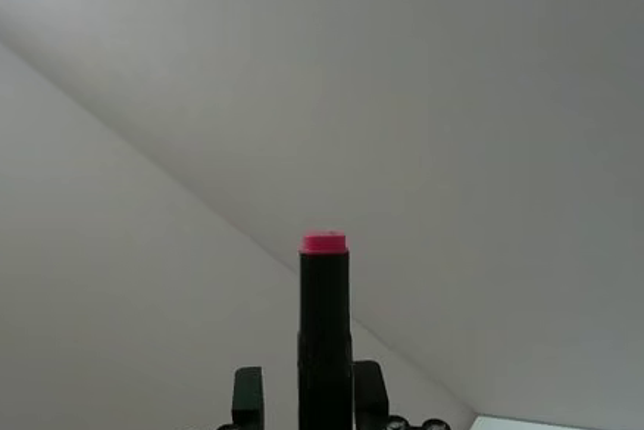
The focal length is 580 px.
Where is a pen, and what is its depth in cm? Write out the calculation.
Location: (325, 360)
Opposite edges: (299, 369), (352, 369)
Apparent span = 352 - 299 = 53 px
Real span: about 1.4 cm
Depth = focal length * real span / apparent span = 580 * 1.4 / 53 = 15.3 cm
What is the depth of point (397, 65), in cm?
34.1
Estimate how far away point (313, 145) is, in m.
0.504
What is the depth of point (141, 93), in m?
0.675
